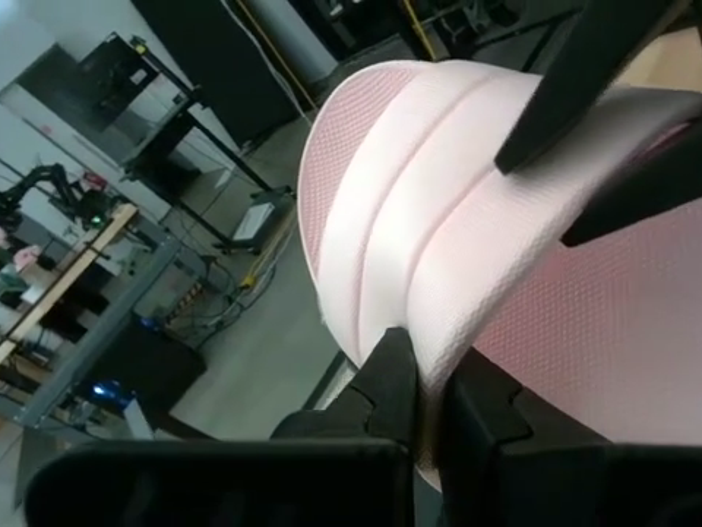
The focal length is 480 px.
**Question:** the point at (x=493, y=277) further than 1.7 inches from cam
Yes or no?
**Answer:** Yes.

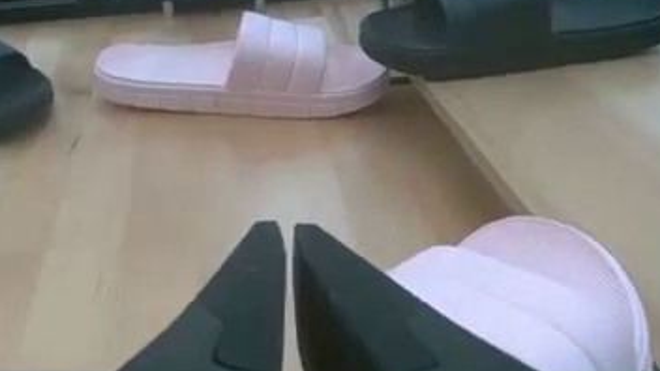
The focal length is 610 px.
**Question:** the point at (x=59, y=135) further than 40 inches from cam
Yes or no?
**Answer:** No.

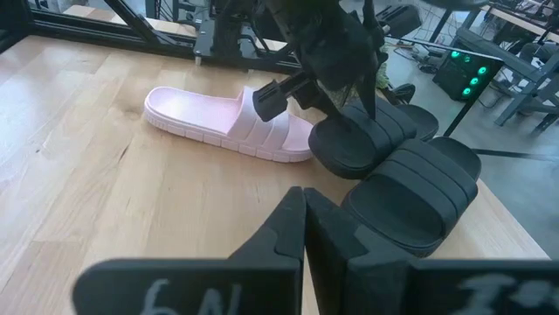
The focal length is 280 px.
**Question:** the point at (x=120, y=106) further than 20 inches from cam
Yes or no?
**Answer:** No.

